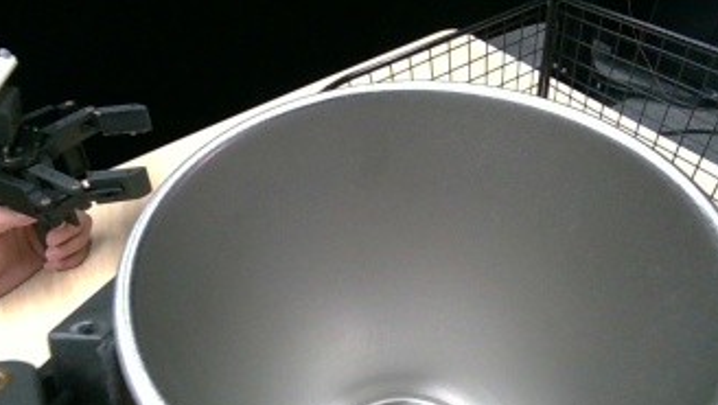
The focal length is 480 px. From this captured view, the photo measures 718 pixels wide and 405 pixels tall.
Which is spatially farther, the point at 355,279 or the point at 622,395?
the point at 355,279

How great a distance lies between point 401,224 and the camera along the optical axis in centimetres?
10.8

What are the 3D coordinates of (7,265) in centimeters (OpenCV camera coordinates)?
(-29.8, 5.4, 39.4)

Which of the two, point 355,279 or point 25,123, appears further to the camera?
point 25,123

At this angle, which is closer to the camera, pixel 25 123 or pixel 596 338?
pixel 596 338

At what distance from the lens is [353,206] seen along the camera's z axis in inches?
4.11

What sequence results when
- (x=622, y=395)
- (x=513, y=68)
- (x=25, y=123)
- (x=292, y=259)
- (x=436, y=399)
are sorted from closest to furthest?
(x=622, y=395), (x=292, y=259), (x=436, y=399), (x=25, y=123), (x=513, y=68)

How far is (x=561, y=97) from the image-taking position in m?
0.484

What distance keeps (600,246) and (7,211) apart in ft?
1.367

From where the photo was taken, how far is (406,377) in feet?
0.406

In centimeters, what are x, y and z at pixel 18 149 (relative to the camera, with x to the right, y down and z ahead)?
(-24.9, -3.8, 34.3)

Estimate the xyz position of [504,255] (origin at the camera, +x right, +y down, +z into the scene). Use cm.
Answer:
(3.1, 1.1, 10.2)

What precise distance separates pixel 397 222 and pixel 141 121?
0.383 m

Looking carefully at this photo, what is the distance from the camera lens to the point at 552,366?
0.095 meters

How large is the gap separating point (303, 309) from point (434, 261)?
33mm

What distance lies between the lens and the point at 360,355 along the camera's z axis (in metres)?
0.119

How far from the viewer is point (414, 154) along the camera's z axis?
101 millimetres

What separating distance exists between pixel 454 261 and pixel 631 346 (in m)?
0.041

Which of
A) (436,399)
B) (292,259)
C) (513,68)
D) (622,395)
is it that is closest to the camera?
(622,395)

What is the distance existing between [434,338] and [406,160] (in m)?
0.048

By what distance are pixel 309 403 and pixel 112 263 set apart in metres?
0.370

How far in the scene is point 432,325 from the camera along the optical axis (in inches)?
4.66

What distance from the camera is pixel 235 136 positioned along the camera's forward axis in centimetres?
8.8
